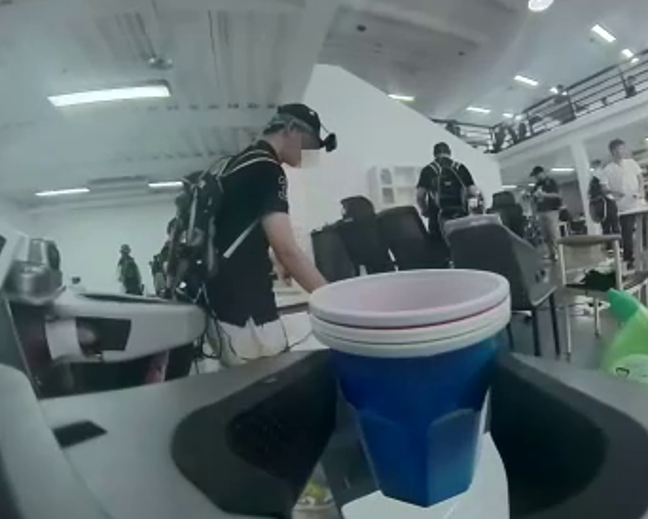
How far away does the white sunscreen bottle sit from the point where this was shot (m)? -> I don't see any white sunscreen bottle in this image.
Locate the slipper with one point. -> I can't find the slipper in this picture.
Give a pixel on the green bottle, and its distance along the optical axis in m. -> [631, 340], 0.20 m
Find the depth of point [271, 88]. (Unit: m) -> That's 2.92 m.
